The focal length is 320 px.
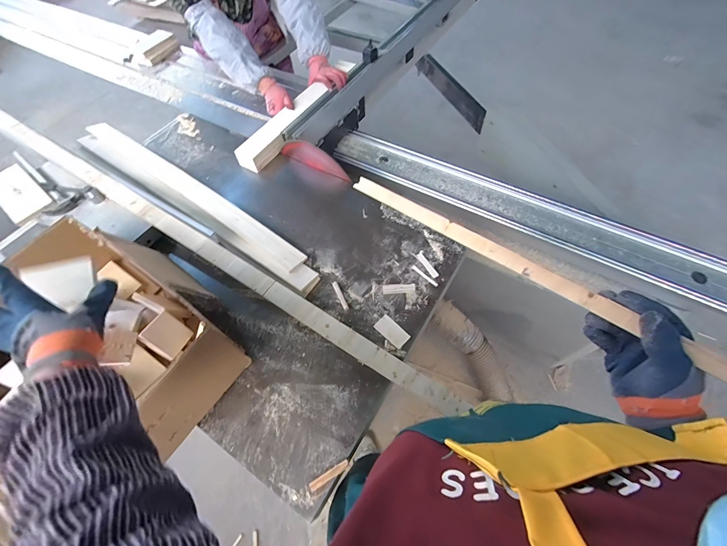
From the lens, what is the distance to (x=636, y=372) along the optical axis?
13.89 inches

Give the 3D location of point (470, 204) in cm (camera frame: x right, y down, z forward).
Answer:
(31.0, -19.8, 92.4)

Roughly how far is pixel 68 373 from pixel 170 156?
2.867ft

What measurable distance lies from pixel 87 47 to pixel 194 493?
1933 millimetres

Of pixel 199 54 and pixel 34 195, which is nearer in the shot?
pixel 34 195

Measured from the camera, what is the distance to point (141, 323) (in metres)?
0.596

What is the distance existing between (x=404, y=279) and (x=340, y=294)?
0.479 feet

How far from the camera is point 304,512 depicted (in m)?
0.510

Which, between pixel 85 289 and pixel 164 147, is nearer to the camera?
pixel 85 289

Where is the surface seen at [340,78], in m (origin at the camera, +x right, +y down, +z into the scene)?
(-0.071, -0.612, 1.008)

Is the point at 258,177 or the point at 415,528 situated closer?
the point at 415,528

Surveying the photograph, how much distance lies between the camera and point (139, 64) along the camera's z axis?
1286 millimetres

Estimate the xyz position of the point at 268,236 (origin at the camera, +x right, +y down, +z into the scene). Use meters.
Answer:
(-0.229, -0.089, 0.768)

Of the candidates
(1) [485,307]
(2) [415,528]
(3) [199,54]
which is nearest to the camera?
(2) [415,528]

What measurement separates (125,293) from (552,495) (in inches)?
32.41

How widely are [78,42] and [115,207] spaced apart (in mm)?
1298

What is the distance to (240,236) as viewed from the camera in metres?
0.762

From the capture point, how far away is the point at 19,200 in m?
0.806

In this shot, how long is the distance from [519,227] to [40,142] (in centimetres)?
134.6

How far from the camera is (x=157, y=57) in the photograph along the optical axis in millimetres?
1295

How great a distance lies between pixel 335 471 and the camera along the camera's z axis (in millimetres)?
533

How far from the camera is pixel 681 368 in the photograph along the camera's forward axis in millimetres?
327

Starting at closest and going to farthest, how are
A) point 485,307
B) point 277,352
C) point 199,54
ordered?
1. point 277,352
2. point 485,307
3. point 199,54
